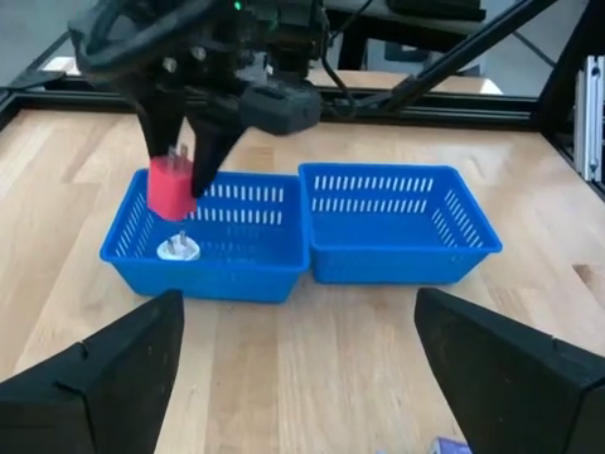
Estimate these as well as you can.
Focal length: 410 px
gripper advance to level with the red charger - 0.197 metres
sideways alignment to the red charger - left 0.077 metres
